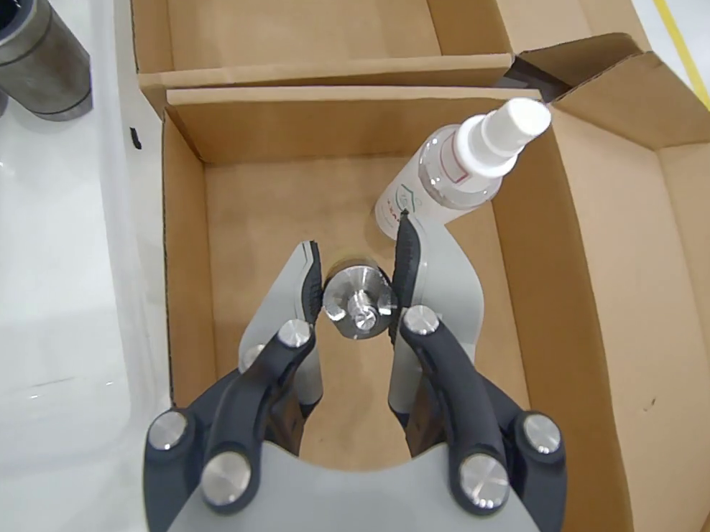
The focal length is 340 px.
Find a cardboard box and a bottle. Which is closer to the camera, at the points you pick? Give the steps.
Cardboard box: pixel (607, 253), depth ~ 20.5 cm
Bottle: pixel (454, 174), depth ~ 13.9 cm
Depths: 13.9 < 20.5
Closer: bottle
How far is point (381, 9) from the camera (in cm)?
27.0
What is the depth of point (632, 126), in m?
0.249
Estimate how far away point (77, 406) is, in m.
0.190
